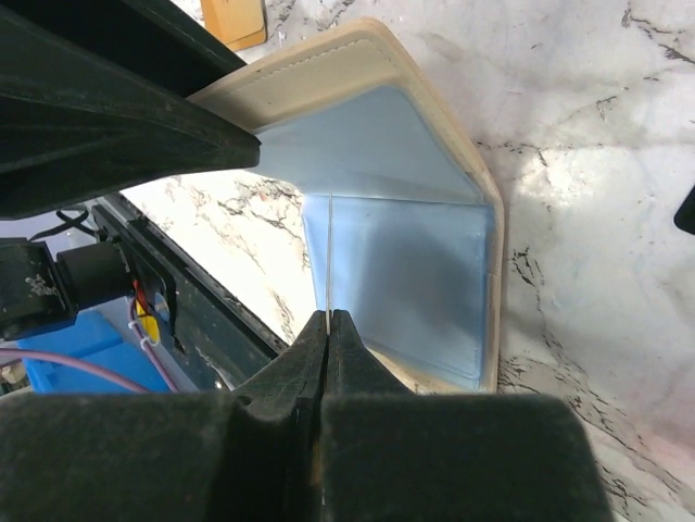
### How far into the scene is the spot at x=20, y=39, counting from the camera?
0.079 metres

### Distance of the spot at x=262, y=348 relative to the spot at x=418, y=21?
0.239 metres

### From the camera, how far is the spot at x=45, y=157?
0.111 metres

